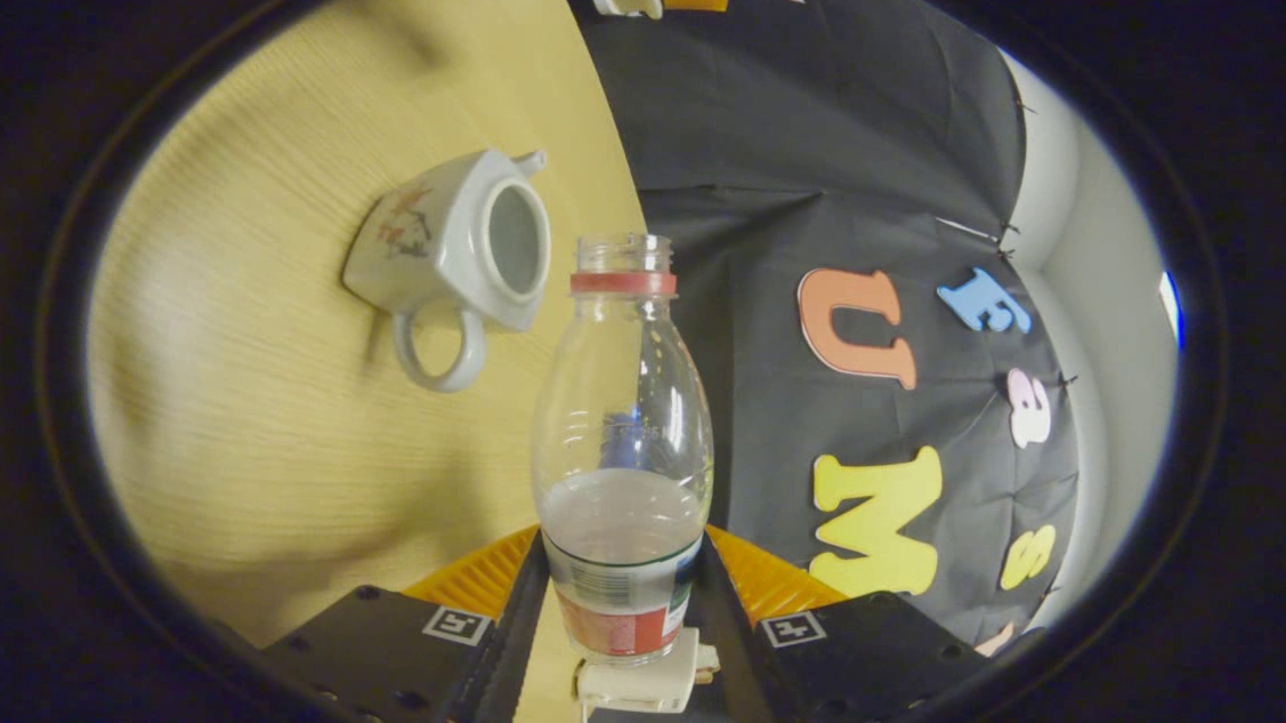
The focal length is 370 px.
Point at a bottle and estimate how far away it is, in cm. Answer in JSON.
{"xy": [622, 423], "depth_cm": 9.5}
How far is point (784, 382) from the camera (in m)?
0.690
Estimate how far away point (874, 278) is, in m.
0.793
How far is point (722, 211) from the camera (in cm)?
93.5
